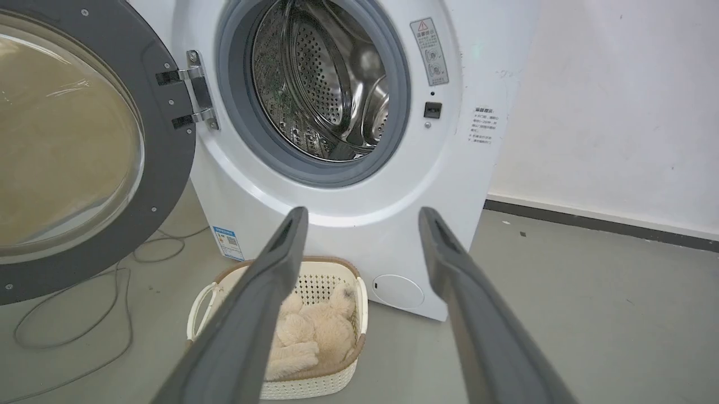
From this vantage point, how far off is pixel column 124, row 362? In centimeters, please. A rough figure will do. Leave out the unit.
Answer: 57
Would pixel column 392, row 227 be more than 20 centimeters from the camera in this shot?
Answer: Yes.
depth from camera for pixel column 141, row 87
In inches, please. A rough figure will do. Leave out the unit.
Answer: 16
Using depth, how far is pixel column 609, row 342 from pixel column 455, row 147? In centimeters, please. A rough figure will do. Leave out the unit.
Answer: 63
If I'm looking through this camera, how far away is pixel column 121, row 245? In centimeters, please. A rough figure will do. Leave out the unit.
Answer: 46
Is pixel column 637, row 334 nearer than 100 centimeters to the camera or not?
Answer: Yes.
